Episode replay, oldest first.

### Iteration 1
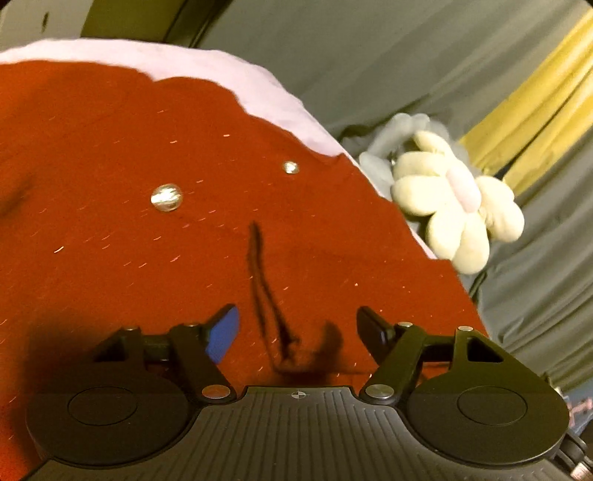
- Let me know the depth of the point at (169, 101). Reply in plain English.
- About 8.2 inches from the camera.
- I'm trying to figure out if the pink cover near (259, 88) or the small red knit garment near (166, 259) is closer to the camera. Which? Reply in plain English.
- The small red knit garment.
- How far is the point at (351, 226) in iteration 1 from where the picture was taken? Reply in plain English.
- 11.1 inches, roughly.
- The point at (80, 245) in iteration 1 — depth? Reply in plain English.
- 4.1 inches or so.

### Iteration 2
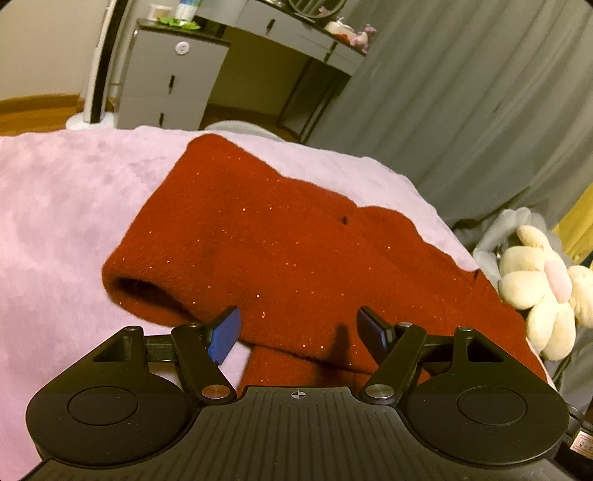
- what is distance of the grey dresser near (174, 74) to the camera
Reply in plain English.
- 35.3 inches or so.

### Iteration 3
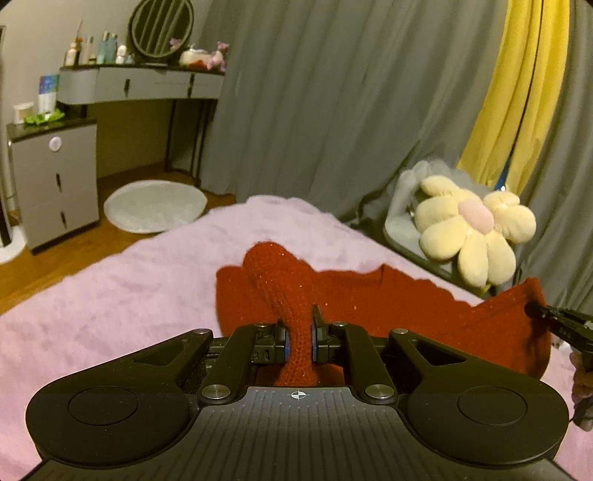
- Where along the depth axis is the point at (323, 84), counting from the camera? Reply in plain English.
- It's about 45.0 inches away.
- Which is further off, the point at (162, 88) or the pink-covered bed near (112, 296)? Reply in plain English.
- Probably the point at (162, 88).
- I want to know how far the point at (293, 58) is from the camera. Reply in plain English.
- 45.3 inches, roughly.

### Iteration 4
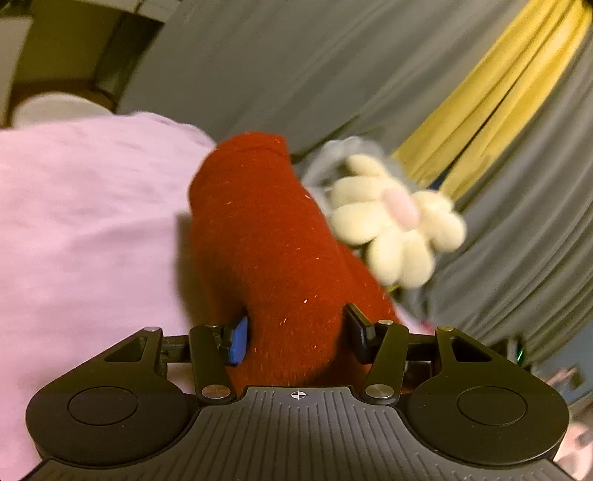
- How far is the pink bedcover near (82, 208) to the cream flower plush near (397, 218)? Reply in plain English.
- My estimate is 33.7 inches.
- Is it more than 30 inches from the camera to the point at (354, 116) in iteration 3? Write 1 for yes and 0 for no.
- 1
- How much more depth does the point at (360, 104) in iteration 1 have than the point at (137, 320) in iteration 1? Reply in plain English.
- It's 35.4 inches farther away.
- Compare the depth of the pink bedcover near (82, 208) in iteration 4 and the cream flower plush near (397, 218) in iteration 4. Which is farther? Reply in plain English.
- It would be the cream flower plush.
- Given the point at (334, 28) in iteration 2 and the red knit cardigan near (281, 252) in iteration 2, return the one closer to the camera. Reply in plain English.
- The red knit cardigan near (281, 252) in iteration 2.
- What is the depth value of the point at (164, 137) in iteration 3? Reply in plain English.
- That's 65.0 inches.
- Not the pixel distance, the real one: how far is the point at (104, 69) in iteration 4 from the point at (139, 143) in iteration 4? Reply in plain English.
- About 62.4 inches apart.
